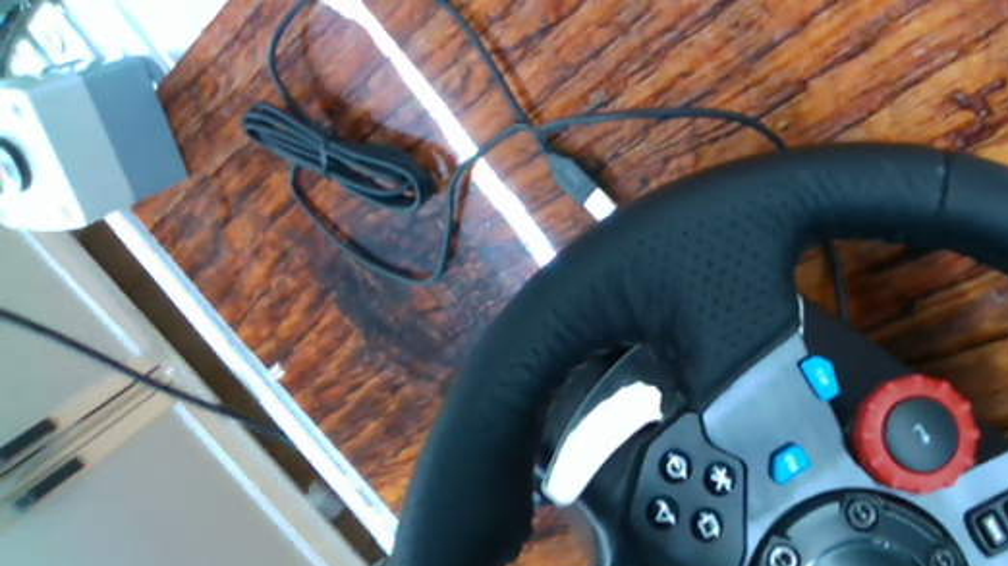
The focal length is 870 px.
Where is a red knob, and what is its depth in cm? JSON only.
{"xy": [916, 431], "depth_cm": 25.6}
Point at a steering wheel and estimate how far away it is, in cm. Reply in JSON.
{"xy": [671, 281], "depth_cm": 25.3}
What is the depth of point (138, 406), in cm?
192.3
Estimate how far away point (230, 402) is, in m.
2.100
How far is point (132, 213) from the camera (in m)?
0.555
